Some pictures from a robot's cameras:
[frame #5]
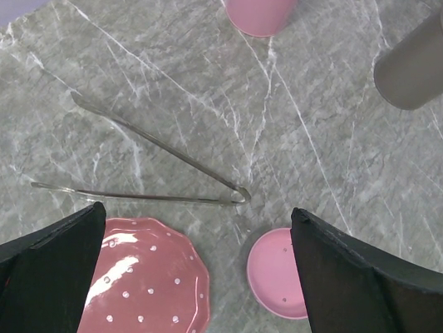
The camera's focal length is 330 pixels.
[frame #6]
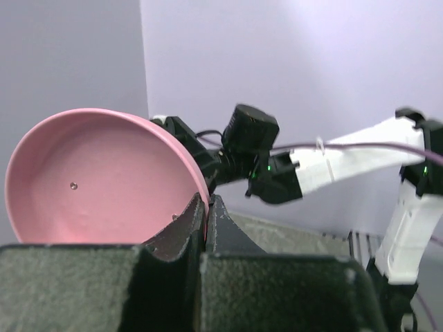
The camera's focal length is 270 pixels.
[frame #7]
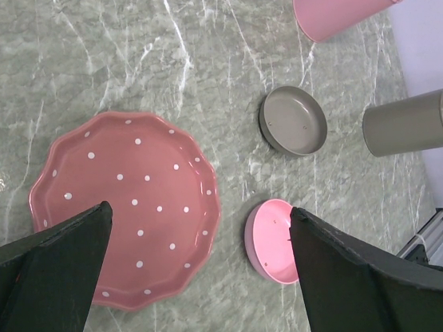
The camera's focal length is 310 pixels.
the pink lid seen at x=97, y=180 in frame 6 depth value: 0.16 meters.
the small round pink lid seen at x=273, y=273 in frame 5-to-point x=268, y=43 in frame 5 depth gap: 0.11 meters.
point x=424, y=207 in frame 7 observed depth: 0.77 meters.
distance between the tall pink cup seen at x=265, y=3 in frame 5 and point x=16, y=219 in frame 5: 0.44 meters.
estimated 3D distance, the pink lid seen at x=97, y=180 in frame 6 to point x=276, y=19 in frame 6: 0.68 meters.
